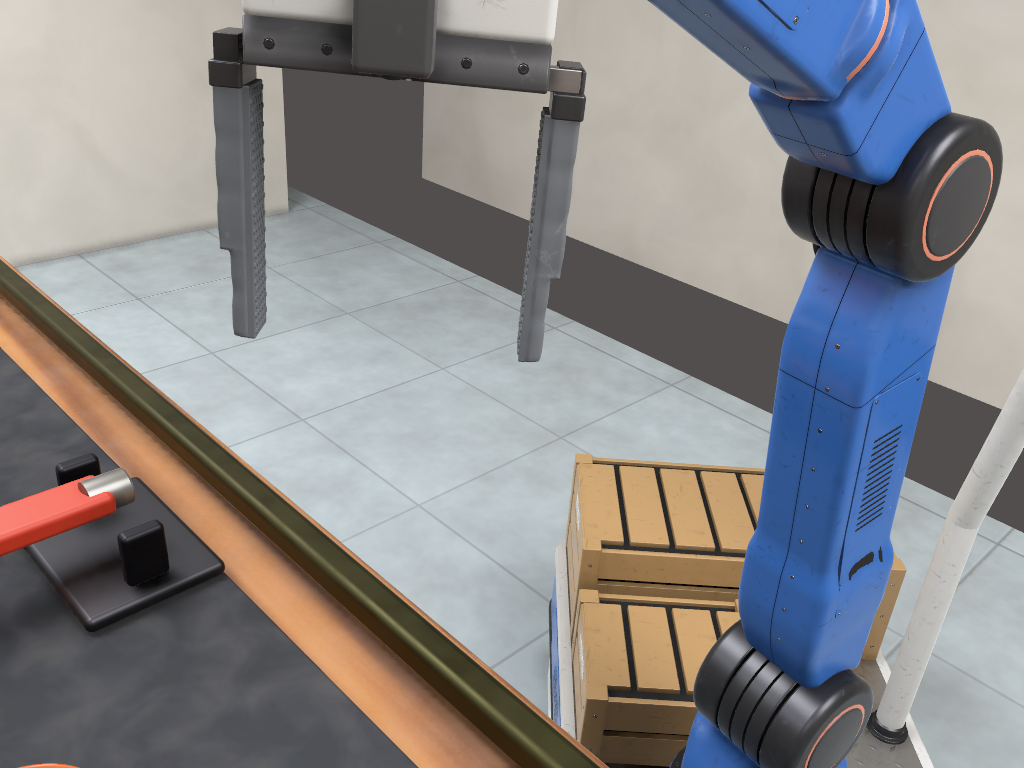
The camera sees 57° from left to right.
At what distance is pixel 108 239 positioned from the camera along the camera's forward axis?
3.55 metres

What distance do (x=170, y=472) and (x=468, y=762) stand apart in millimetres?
459

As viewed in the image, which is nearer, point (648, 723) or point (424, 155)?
point (648, 723)

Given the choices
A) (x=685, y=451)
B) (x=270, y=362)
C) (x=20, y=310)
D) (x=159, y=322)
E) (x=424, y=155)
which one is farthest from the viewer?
(x=424, y=155)

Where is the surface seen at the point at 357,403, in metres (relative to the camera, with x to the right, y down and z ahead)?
(-0.439, 0.055, 2.672)

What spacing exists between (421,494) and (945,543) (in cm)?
133.8

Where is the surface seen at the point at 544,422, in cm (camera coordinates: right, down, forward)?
(9.2, 10.9, 265.2)

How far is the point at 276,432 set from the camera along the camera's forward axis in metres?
2.51

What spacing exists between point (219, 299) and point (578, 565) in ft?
7.04

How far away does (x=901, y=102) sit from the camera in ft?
1.98

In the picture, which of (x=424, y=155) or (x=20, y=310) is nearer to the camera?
(x=20, y=310)

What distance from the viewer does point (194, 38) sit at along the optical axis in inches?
136.89

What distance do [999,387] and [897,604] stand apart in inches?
45.53

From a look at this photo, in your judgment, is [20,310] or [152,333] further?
[152,333]

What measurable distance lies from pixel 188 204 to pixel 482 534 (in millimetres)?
2222

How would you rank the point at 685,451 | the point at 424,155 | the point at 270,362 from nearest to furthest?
the point at 685,451, the point at 270,362, the point at 424,155

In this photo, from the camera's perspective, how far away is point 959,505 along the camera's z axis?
47.15 inches

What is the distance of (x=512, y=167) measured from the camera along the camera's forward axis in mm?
4158

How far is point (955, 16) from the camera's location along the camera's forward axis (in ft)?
8.80

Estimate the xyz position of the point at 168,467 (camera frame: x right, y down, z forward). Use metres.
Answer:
(-0.350, 0.085, 0.957)

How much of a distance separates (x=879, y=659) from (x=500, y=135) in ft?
10.21

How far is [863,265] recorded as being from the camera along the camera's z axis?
0.72 m

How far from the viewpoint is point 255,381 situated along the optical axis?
2.74 m
